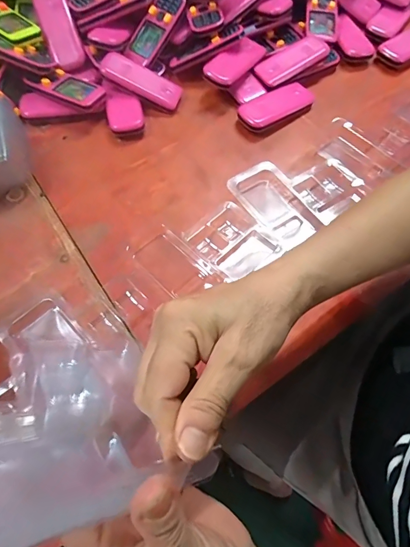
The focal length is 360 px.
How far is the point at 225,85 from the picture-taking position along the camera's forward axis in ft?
1.479

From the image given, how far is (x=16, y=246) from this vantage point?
1.272 feet

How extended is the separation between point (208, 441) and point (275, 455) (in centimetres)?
36.9

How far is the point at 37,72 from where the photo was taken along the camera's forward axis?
0.430 metres

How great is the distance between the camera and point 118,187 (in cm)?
42.2

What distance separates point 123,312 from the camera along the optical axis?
0.355 metres

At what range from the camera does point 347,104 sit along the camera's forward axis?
47.8 cm

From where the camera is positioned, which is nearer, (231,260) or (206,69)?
(231,260)

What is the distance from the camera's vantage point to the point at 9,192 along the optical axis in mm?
410

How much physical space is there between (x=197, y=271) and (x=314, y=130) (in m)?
0.246

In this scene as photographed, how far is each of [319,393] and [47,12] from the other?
613 millimetres

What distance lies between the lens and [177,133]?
456mm

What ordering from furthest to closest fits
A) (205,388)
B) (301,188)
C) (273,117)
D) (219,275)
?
1. (273,117)
2. (301,188)
3. (219,275)
4. (205,388)

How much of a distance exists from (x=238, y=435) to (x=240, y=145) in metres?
0.391

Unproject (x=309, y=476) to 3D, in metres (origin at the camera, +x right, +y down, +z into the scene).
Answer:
(0.123, 0.239, 0.438)

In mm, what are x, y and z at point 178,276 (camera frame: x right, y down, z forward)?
(-28, 2, 373)

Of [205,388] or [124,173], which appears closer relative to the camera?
[205,388]

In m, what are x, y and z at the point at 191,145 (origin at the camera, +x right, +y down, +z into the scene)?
(-0.018, -0.161, 0.450)

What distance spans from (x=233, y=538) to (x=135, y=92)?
0.462 m

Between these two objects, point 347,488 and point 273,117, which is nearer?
point 347,488

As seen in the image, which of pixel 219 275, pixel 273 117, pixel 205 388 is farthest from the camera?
pixel 273 117

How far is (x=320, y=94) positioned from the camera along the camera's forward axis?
0.479 metres

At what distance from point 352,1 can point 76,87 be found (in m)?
0.419
